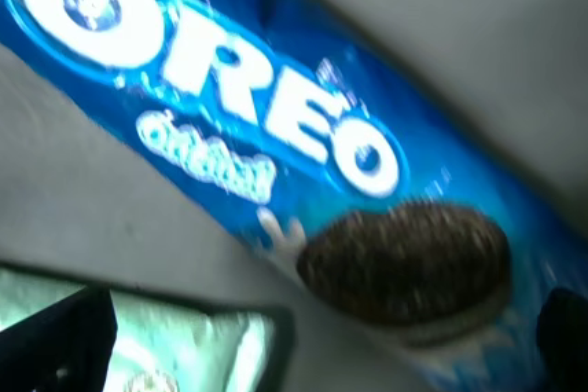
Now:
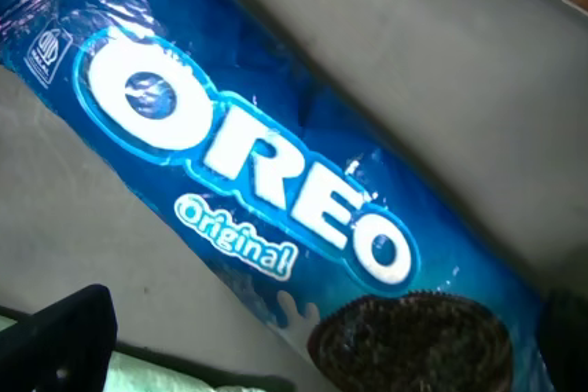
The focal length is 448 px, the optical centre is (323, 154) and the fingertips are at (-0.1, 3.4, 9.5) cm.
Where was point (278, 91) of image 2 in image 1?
out of view
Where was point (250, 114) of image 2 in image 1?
[206, 18]
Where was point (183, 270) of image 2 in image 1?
[161, 203]
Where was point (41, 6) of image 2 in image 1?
out of view
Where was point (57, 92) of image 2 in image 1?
out of view
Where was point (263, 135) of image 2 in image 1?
[223, 41]
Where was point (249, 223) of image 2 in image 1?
[219, 142]
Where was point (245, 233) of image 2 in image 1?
[217, 154]
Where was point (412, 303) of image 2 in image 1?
[403, 214]
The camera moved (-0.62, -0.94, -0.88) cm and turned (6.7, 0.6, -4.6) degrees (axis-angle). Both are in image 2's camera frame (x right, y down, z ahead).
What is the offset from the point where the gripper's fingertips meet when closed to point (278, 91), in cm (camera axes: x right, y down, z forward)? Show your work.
Same point in image 1: out of view, so can't triangulate
Depth ≈ 10.3 cm
Right of the camera = (x - centre x) × depth / focal length = (278 - 323) × 10.3 / 448 = -1.0 cm
Down from the camera = (y - centre y) × depth / focal length = (91 - 154) × 10.3 / 448 = -1.4 cm
From the fingertips = (right, down, depth) - fingertips = (-1.0, -1.4, 10.3) - (-0.1, 3.4, 9.5) = (-0.9, -4.8, 0.8) cm
Between the fingers? no
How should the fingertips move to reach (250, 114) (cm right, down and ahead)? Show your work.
Same point in image 1: (206, 18)
Lens distortion: small
Corrected for the turn = (206, 18) rotated by (-6.7, -0.6, 4.6) degrees = (213, 64)
Disparity in y = 64 - 114 = -50 px
Pixels from centre = 64 - 154 = -90 px
Depth = (focal length × move down - pixels from centre × move ahead) / disparity = (448 × (-0.94) - (-90) × (-0.88)) / (-50) = (-421.12 - 79.2) / (-50) = -500.32 / (-50) = 10.0 cm
Right of the camera = (x - centre x) × depth / focal length = (250 - 323) × 10.0 / 448 = -1.6 cm
Down from the camera = (y - centre y) × depth / focal length = (114 - 154) × 10.0 / 448 = -0.9 cm
From the fingertips = (right, down, depth) - fingertips = (-1.6, -0.9, 10.0) - (-0.1, 3.4, 9.5) = (-1.5, -4.3, 0.5) cm
Between the fingers? no
